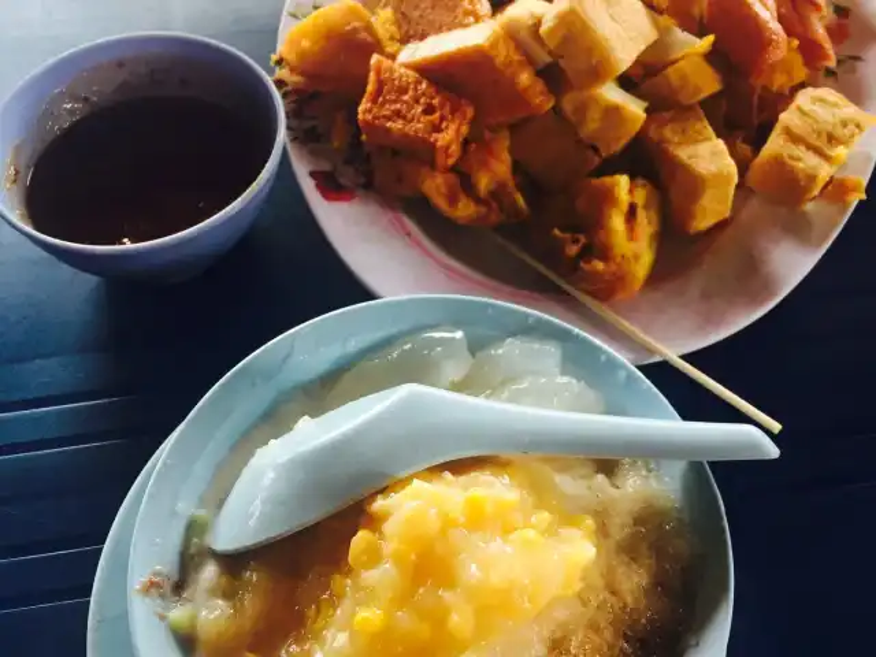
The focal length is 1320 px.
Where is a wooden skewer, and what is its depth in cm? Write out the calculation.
Pixel: (643, 338)
Edge pixels: (490, 234), (778, 431)
Size in the image = √((778 − 490)² + (431 − 234)²) = 349 px
Physical size ≈ 10.3 cm
Distance = focal length × physical size / size in the image = 1320 × 10.3 / 349 = 39.0 cm
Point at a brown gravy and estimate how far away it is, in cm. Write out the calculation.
Pixel: (144, 170)
Edge pixels: (26, 203), (264, 140)
Size in the image = √((264 − 26)² + (203 − 140)²) = 246 px
Physical size ≈ 7.6 cm
Distance = focal length × physical size / size in the image = 1320 × 7.6 / 246 = 40.8 cm
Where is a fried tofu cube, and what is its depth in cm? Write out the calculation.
Pixel: (482, 73)
Edge pixels: (409, 44), (552, 106)
Size in the image = √((552 − 409)² + (106 − 44)²) = 156 px
Physical size ≈ 4.8 cm
Distance = focal length × physical size / size in the image = 1320 × 4.8 / 156 = 40.6 cm
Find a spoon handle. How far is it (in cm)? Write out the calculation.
Pixel: (568, 430)
Edge pixels: (385, 411), (776, 449)
Size in the image = √((776 − 385)² + (449 − 411)²) = 393 px
Physical size ≈ 9.5 cm
Distance = focal length × physical size / size in the image = 1320 × 9.5 / 393 = 31.9 cm
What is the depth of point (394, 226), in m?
0.42
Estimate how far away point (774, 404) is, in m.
0.41
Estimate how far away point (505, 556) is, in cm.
29.6
